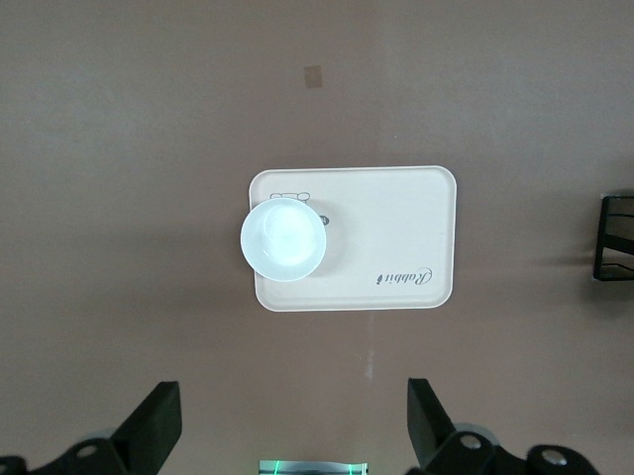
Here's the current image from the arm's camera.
<question>Which way and how far, horizontally and vertically, to line the fingers up with the white bowl located at (282, 237)?
A) right: 0.046 m, then up: 0.033 m B) left: 0.046 m, then up: 0.033 m C) right: 0.046 m, then down: 0.033 m D) left: 0.046 m, then down: 0.033 m</question>
<answer>B</answer>
<question>The white bowl located at (282, 237) — how far ahead of the fingertips along the approach axis?
A) 0.191 m B) 0.088 m C) 0.041 m D) 0.413 m</question>
<answer>D</answer>
